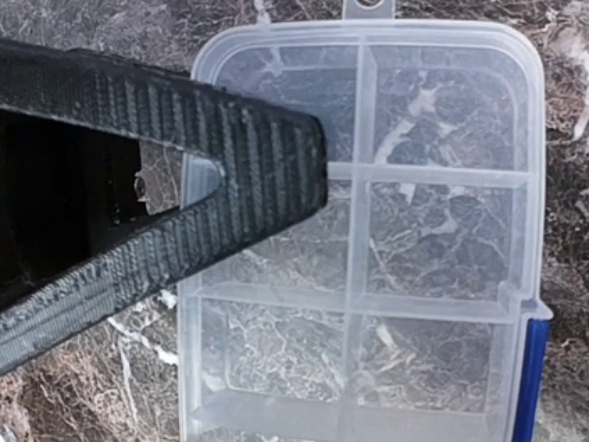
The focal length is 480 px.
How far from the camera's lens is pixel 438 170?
0.270 ft

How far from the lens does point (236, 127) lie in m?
0.071

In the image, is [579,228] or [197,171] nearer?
[197,171]

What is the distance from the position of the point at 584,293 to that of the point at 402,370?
3.11 inches

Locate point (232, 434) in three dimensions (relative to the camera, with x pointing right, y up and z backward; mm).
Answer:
(-13, -43, -89)

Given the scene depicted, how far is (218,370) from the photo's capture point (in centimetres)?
9.1

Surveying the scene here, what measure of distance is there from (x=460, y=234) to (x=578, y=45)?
0.096 meters

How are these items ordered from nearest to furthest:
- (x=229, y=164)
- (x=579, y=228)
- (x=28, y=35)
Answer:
(x=229, y=164), (x=579, y=228), (x=28, y=35)

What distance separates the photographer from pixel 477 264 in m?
0.078

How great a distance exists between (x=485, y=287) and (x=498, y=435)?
27 millimetres

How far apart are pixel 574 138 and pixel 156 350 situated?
18.2cm

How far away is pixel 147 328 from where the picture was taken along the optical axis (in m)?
0.201

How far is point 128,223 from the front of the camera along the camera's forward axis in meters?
0.121

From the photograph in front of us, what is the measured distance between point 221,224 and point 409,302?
0.035m

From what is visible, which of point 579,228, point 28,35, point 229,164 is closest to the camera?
point 229,164

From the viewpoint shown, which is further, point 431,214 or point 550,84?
point 550,84

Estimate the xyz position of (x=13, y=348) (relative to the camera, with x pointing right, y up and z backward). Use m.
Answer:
(-0.049, -0.021, -0.071)

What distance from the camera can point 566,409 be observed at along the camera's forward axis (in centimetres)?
12.2

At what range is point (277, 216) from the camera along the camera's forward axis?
7.4cm

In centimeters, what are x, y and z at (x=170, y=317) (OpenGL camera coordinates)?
(-5.3, -4.0, -19.5)

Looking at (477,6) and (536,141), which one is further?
(477,6)

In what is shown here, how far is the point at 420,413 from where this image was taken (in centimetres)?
7.9

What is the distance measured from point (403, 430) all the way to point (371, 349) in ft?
0.054
